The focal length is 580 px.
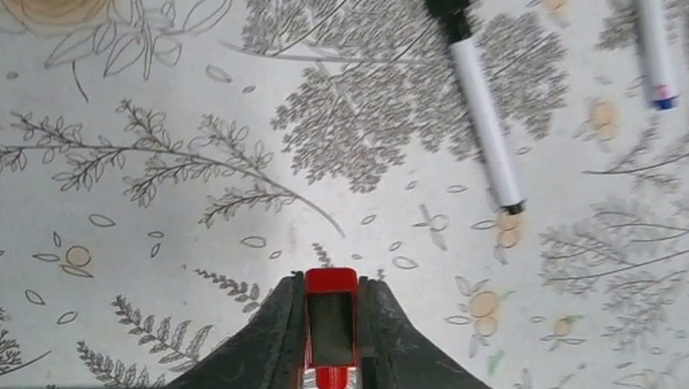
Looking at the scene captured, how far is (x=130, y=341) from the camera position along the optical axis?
198 millimetres

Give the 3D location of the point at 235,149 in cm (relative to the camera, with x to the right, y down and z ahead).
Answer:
(-3.8, -1.5, 20.1)

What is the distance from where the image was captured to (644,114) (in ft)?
0.820

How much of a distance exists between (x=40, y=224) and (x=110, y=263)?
2.5 cm

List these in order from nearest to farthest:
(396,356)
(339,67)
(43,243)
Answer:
1. (396,356)
2. (43,243)
3. (339,67)

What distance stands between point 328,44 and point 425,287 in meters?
0.100

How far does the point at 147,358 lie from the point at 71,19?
115 mm

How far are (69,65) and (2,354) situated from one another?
3.83 inches

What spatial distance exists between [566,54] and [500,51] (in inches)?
1.19

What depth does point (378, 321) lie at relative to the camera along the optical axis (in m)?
0.106

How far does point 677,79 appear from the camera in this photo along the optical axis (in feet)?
0.829

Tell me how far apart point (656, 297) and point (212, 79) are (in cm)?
21.9

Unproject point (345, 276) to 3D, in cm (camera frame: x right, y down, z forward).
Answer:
(0.0, 2.0, 14.2)

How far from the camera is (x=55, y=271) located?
0.189 m

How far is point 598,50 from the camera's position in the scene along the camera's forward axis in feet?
0.784

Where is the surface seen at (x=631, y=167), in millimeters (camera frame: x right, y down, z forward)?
(126, -12, 252)

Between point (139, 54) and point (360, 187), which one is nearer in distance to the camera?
point (139, 54)

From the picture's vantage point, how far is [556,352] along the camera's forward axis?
25.2cm

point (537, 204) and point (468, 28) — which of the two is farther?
point (537, 204)

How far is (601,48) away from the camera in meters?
0.240

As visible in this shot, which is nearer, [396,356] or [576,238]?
[396,356]

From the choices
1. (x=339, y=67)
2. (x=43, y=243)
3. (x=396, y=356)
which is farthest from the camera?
(x=339, y=67)

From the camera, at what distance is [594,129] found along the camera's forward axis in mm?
243
